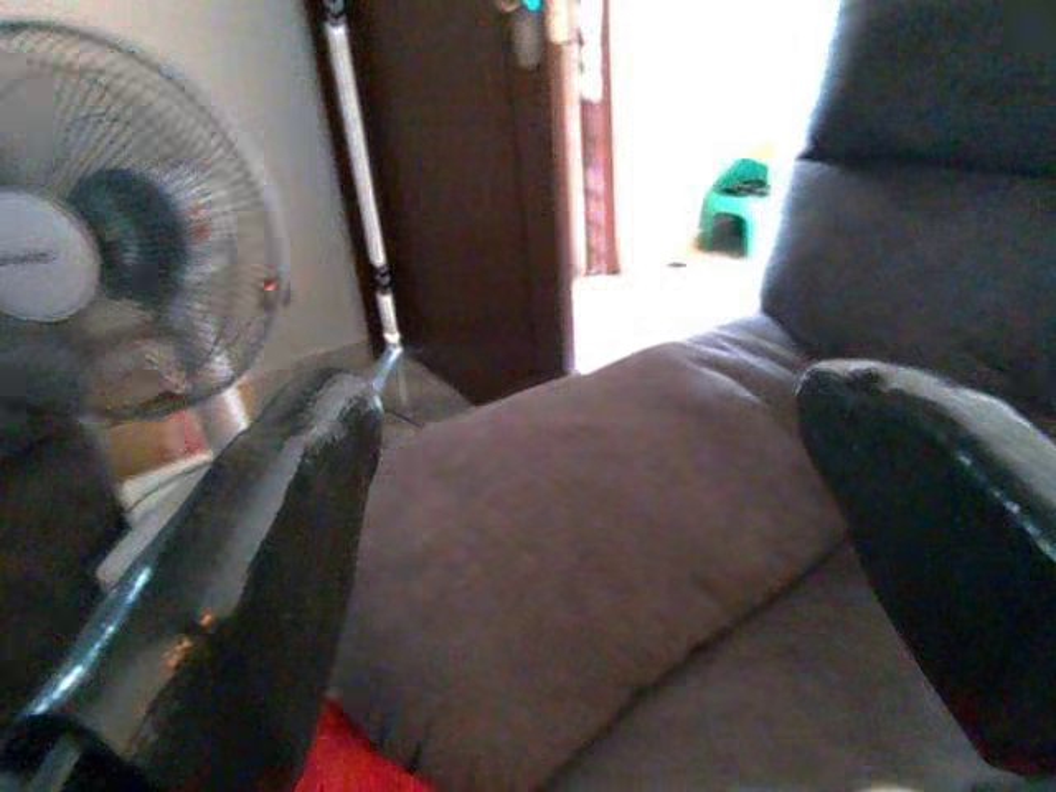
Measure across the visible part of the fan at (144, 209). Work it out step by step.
True size: about 33.3 cm
Opposite edges: (144, 58), (144, 416)
Apparent size = 416 - 58 = 358 px
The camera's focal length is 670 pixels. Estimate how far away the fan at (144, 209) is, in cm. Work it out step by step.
Distance from the camera = focal length * true size / apparent size = 670 * 33.3 / 358 = 62.3 cm
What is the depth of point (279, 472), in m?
0.069
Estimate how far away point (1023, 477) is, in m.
0.064
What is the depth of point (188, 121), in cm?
58.7
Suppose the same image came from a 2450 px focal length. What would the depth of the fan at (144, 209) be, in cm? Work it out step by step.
Distance from the camera = focal length * true size / apparent size = 2450 * 33.3 / 358 = 227.9 cm
